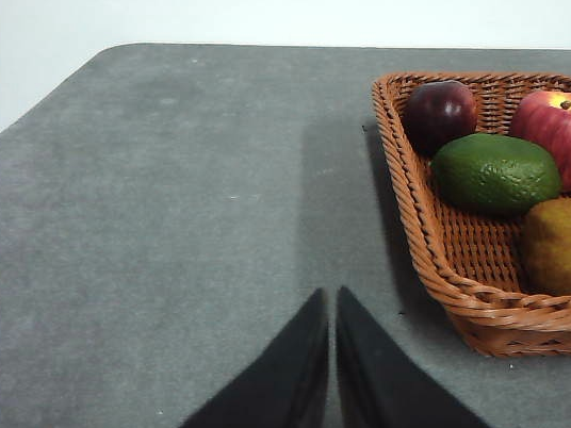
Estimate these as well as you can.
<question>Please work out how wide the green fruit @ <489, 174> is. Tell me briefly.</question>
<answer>The true width of the green fruit @ <489, 174> is 5.6 cm.</answer>
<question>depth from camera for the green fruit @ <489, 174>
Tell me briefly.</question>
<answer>From the lens, the green fruit @ <489, 174> is about 31.8 cm away.</answer>
